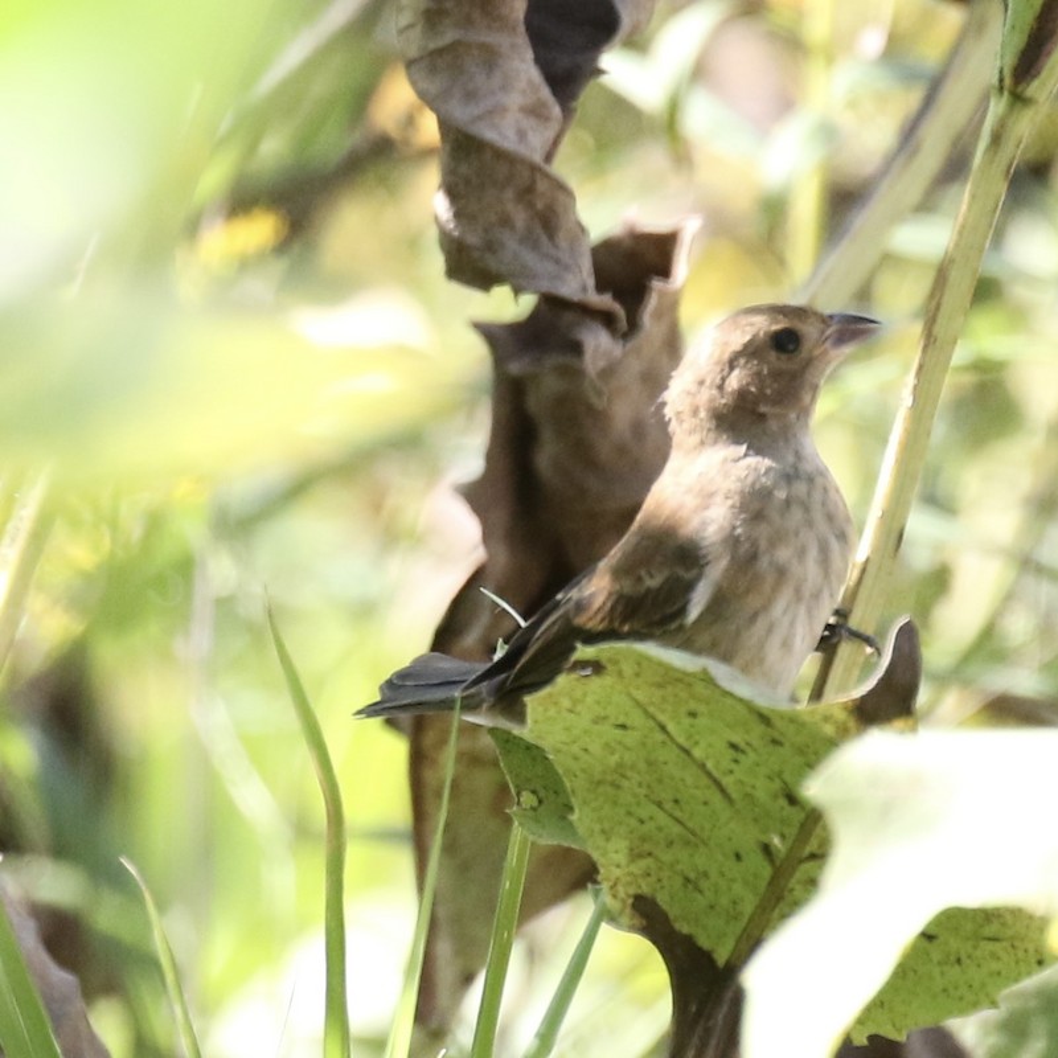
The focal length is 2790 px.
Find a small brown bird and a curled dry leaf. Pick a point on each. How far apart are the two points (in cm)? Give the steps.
Small brown bird: at (697, 529), depth ≈ 62.8 cm
Curled dry leaf: at (530, 557), depth ≈ 53.5 cm
Difference in the image plane ≈ 2.9 cm
Depth difference = 62.8 - 53.5 = 9.3 cm
Total distance = √(difference in the image plane² + depth difference²) = √(2.9² + 9.3²) = 9.7 cm
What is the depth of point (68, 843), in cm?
62.4
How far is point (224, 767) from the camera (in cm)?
63.0
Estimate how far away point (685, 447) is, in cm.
69.1
